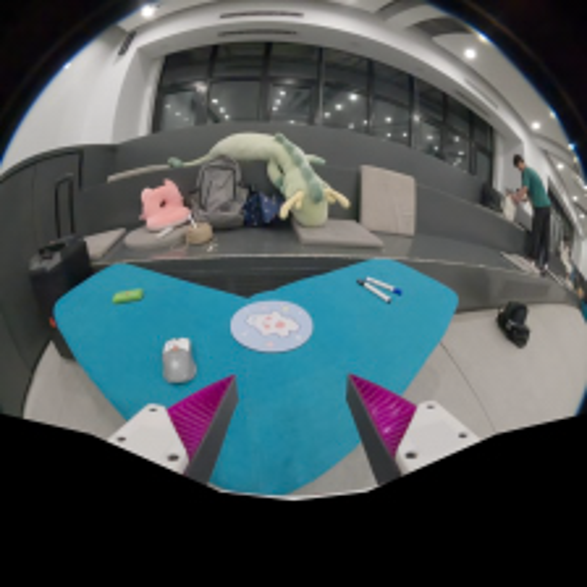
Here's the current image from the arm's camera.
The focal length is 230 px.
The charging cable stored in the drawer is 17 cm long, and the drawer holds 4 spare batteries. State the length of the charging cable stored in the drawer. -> 17 cm
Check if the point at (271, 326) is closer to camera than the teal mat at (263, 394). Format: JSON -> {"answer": false}
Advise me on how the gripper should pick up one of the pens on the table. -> Close the jaws gently across the middle of the barrel, at right angles to its length, so it doesn't roll away.
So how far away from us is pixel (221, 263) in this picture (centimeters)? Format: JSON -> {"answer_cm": 94.6}
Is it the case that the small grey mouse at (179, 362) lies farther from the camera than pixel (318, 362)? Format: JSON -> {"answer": false}
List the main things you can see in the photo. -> A blue table with a computer mouse, a round mat, markers and a green object, with plush toys, a backpack, a suitcase and a person behind it.
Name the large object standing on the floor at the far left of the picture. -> A black suitcase
